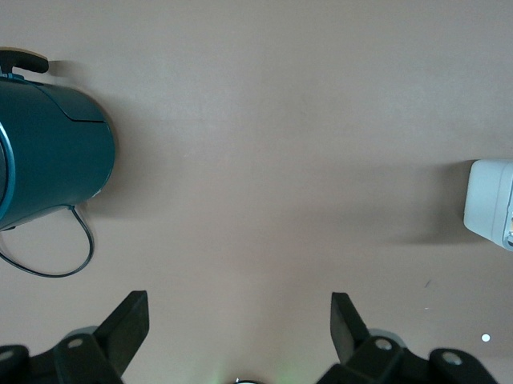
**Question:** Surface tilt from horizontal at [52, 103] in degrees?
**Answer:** About 89 degrees

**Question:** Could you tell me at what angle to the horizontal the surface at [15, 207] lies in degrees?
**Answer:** About 90 degrees

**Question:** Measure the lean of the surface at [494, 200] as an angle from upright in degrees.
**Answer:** About 1 degree

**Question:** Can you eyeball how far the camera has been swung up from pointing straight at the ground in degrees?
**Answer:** About 11 degrees

